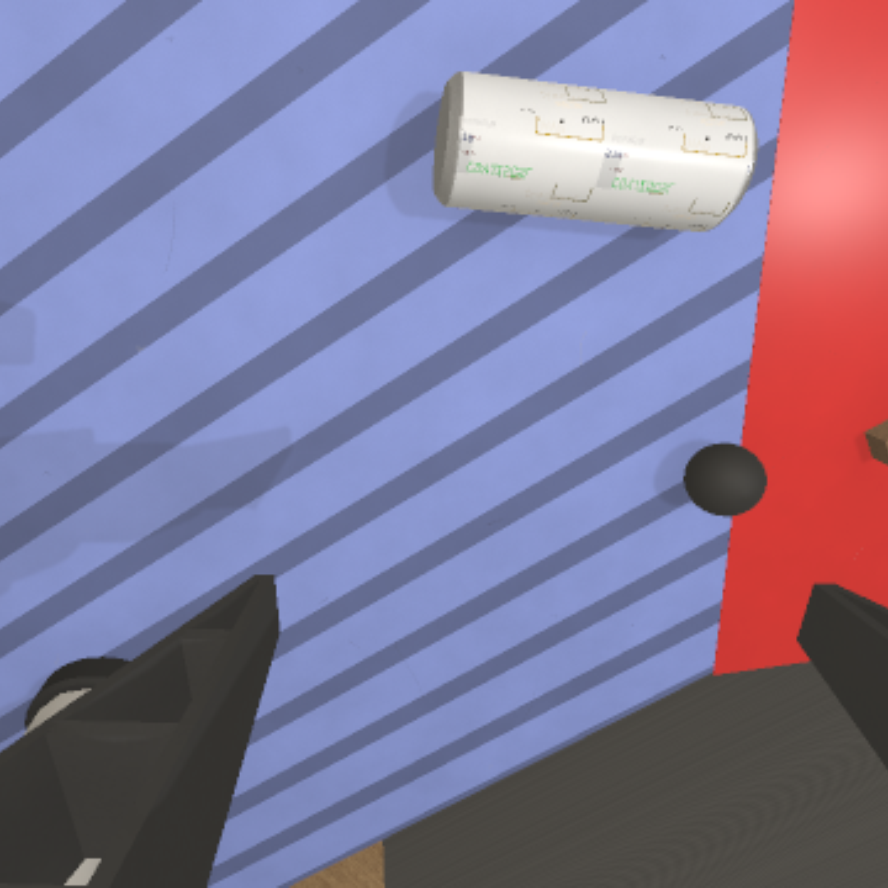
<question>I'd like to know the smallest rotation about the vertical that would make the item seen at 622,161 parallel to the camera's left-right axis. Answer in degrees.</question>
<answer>6 deg</answer>
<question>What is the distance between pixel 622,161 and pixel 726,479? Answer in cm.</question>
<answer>18.0 cm</answer>
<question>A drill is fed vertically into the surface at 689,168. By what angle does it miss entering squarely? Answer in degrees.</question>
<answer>6 deg</answer>
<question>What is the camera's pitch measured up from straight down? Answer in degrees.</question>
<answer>23 deg</answer>
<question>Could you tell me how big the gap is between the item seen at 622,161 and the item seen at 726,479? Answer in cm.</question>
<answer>12.2 cm</answer>
